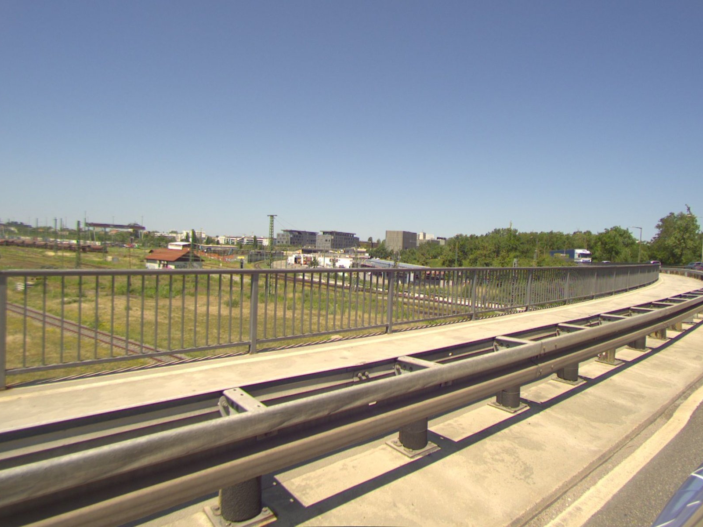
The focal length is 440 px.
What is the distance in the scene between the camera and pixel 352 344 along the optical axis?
140ft

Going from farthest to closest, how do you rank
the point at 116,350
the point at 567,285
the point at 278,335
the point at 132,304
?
1. the point at 132,304
2. the point at 278,335
3. the point at 116,350
4. the point at 567,285

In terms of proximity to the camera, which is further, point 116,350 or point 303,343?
point 303,343

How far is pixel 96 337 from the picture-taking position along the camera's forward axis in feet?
143

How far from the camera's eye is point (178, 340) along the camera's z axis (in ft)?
136

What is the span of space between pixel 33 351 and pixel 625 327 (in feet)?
138

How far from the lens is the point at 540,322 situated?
329 inches

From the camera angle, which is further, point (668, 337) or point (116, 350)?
point (116, 350)

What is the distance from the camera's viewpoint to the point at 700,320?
9571 mm

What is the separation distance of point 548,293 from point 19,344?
42871 millimetres

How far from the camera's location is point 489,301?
876 cm

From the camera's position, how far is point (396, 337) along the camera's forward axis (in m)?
46.7

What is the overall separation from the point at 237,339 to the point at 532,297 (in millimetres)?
36333

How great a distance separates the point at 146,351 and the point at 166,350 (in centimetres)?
161

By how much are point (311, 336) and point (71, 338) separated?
22382 millimetres

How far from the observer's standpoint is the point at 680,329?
27.1 feet

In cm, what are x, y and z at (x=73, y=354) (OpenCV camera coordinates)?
(-2210, 695, 3490)

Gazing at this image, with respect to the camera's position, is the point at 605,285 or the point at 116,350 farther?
the point at 116,350

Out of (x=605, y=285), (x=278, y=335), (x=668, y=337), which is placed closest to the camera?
(x=668, y=337)

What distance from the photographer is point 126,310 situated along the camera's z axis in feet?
184

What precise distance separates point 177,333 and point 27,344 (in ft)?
39.5

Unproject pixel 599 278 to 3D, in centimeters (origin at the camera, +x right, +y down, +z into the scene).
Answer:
(770, 43, 1347)

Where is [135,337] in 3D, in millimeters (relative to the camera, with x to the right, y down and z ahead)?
(-21085, 6948, 42859)
